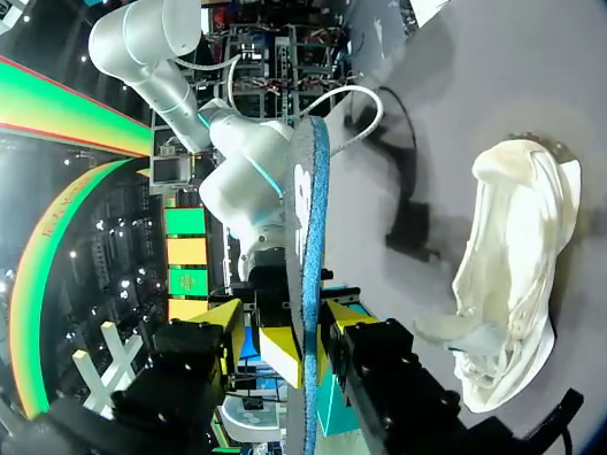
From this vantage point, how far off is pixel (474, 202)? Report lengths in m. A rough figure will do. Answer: approx. 0.26 meters
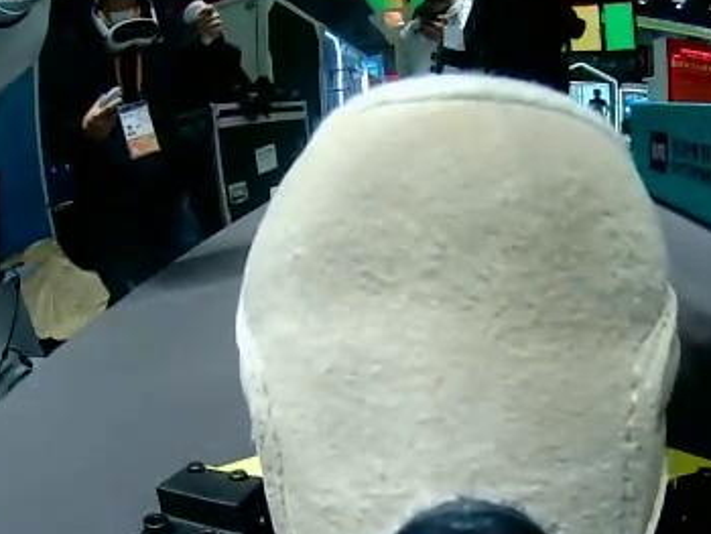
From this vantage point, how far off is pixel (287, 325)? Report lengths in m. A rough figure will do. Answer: approx. 0.07 meters
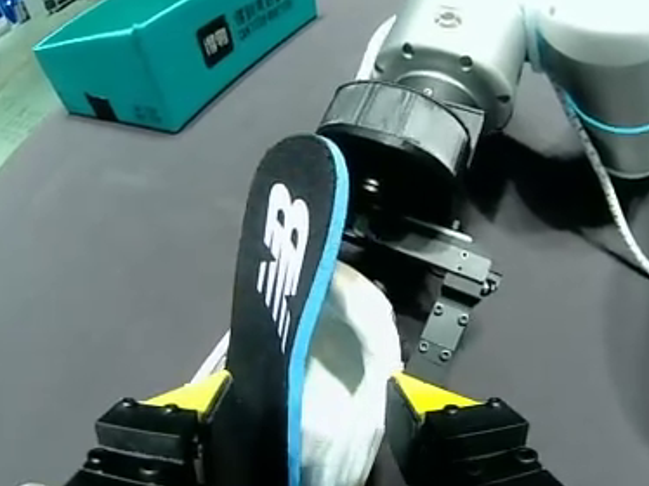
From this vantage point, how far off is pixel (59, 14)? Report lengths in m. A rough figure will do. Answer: approx. 4.18 meters
